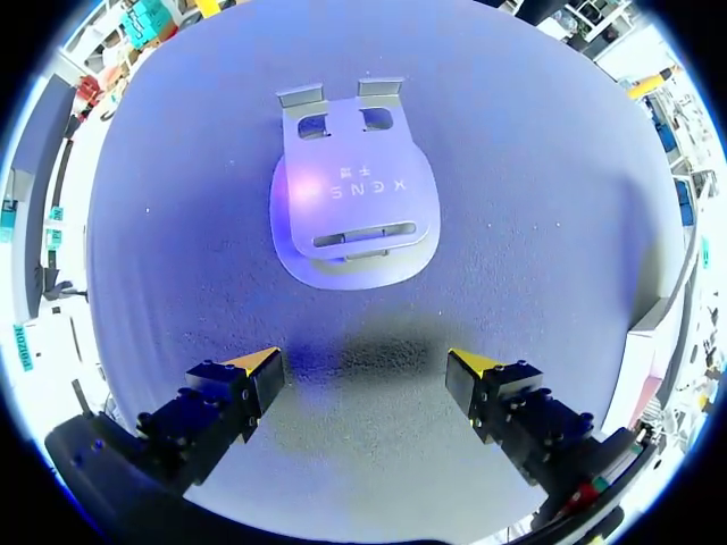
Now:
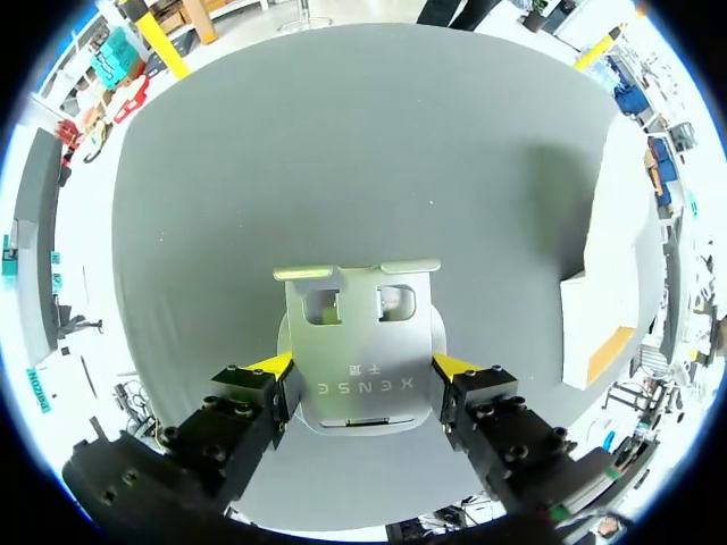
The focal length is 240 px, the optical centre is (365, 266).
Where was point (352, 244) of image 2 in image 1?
[471, 270]
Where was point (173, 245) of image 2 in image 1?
[163, 223]
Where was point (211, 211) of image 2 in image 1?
[234, 175]
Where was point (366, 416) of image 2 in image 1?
moved
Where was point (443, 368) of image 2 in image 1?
on the gripper
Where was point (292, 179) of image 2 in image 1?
hidden
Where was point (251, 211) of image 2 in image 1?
hidden
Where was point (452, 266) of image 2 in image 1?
[565, 312]
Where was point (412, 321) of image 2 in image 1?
moved
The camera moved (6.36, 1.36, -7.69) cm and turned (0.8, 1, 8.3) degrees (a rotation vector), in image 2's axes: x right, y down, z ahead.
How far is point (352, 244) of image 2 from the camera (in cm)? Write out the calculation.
In image 1: (471, 270)
Lens distortion: too large to triangulate
Estimated depth ≈ 19.5 cm
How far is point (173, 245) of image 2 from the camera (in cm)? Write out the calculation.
In image 1: (163, 223)
Lens distortion: too large to triangulate
Estimated depth ≈ 18.1 cm
